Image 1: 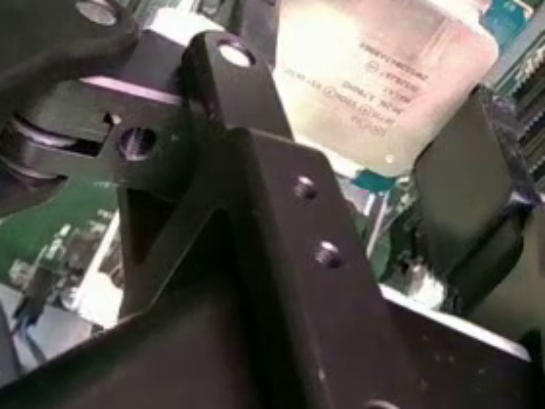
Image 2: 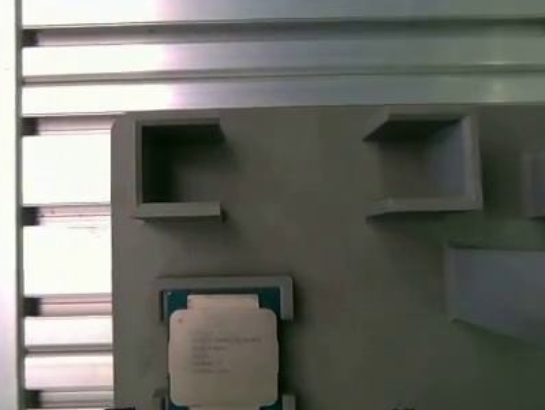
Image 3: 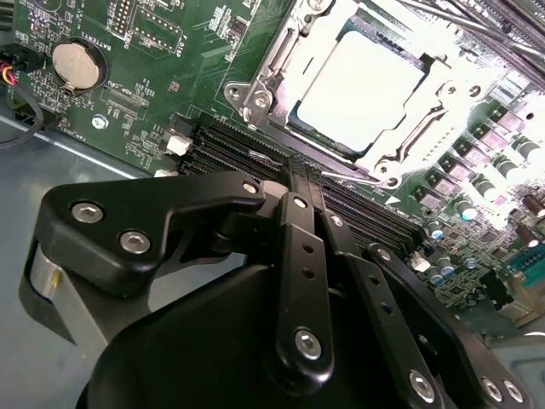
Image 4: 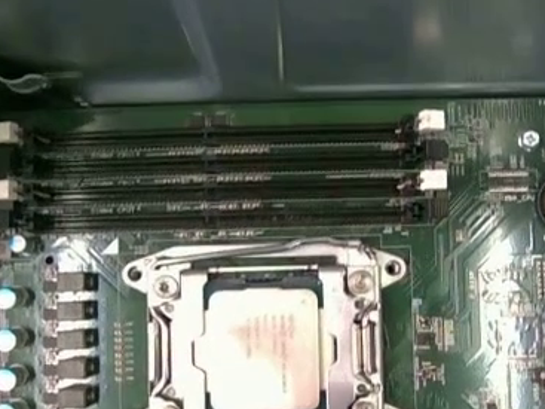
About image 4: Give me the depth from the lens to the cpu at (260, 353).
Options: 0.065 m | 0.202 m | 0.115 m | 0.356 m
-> 0.202 m
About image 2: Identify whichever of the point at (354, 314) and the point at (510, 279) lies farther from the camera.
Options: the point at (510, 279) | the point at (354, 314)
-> the point at (354, 314)
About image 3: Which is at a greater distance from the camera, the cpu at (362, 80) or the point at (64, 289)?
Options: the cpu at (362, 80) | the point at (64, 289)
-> the cpu at (362, 80)
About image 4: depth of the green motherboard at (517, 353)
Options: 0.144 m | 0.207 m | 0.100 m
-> 0.207 m
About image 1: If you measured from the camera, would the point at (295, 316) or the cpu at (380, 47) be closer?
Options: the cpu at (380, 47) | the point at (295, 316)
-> the point at (295, 316)
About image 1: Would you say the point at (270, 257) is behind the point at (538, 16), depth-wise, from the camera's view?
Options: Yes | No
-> No
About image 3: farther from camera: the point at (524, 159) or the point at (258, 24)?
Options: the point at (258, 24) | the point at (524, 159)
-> the point at (524, 159)
